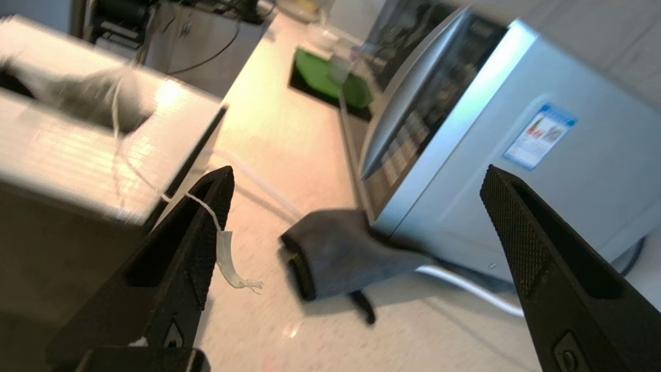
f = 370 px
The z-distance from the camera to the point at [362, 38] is 140 cm.
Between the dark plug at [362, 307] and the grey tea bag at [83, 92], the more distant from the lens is the dark plug.
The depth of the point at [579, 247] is 9 cm.
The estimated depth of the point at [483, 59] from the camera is 34 cm.
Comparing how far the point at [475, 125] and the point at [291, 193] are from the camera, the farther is the point at [291, 193].
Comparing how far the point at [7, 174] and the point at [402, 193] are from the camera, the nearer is the point at [7, 174].
